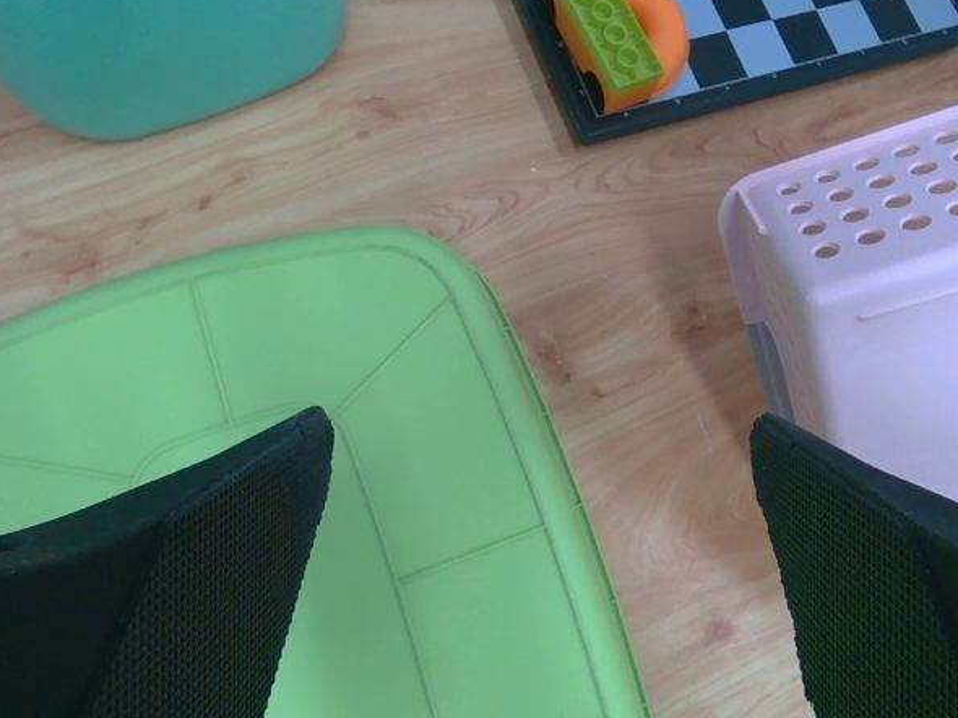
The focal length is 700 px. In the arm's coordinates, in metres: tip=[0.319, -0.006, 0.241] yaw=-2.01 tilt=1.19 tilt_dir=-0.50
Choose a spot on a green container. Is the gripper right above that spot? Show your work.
Green container: at (460, 624)
Where the gripper would land: (491, 491)
Error right in the picture ≈ -0.010 m
Error up in the picture ≈ -0.052 m
Picture right, in the arm's axes = (cos(yaw), sin(yaw)) = (cos(-2.01), sin(-2.01)) = (-0.425, -0.905)
Picture up, in the arm's axes = (-sin(yaw), cos(yaw)) = (0.905, -0.425)
Move = error right × picture right + error up × picture up = -0.010 × (-0.425, -0.905) + (-0.052) × (0.905, -0.425) = (-0.043, 0.031) m
New position = tip + move = (0.319, -0.006) + (-0.043, 0.031) = (0.276, 0.025) m
Length of the move = √((-0.043)² + 0.031²) = 0.053 m
Lined up (within 0.02 m)? 0.053 ≥ 0.02, so no
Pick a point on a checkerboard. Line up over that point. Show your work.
Checkerboard: at (809, 10)
Where the gripper would land: (491, 491)
Error right in the picture ≈ 0.203 m
Error up in the picture ≈ 0.324 m
Picture right, in the arm's axes = (cos(yaw), sin(yaw)) = (cos(-2.01), sin(-2.01)) = (-0.425, -0.905)
Picture up, in the arm's axes = (-sin(yaw), cos(yaw)) = (0.905, -0.425)
Move = error right × picture right + error up × picture up = 0.203 × (-0.425, -0.905) + 0.324 × (0.905, -0.425) = (0.207, -0.321) m
New position = tip + move = (0.319, -0.006) + (0.207, -0.321) = (0.526, -0.327) m
Length of the move = √(0.207² + (-0.321)²) = 0.382 m
Lined up to begin with (within 0.02 m)? 0.382 ≥ 0.02, so no
